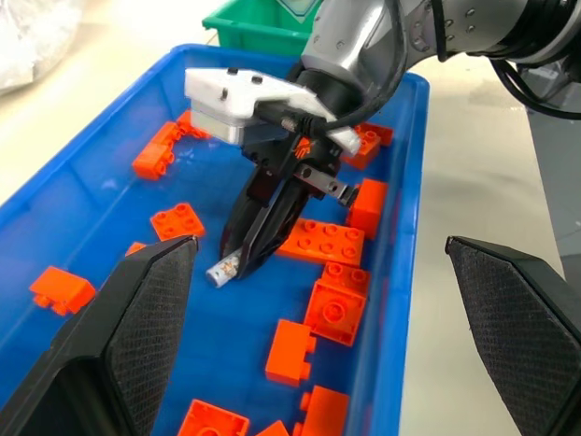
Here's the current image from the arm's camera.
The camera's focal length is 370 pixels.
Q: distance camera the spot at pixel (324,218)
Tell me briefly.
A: 27.5 cm.
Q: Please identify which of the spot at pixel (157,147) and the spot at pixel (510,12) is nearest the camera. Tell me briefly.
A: The spot at pixel (510,12) is nearer the lens.
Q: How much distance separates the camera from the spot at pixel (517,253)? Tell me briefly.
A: 8.1 cm, roughly.
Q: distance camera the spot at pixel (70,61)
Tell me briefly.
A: I'd say 46.1 cm.
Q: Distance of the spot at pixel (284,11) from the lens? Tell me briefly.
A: About 42.6 cm from the camera.
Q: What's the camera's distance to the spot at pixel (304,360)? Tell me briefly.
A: 19.6 cm, roughly.
